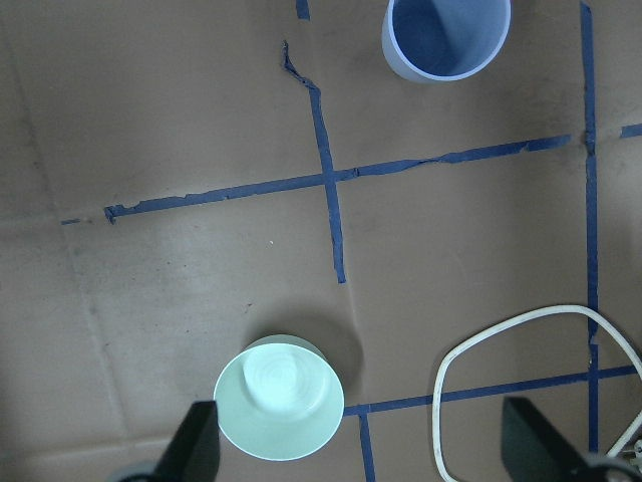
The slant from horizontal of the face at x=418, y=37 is 0°.
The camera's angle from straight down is 14°.
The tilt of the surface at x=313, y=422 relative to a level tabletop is 68°.
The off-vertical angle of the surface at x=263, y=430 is 23°.
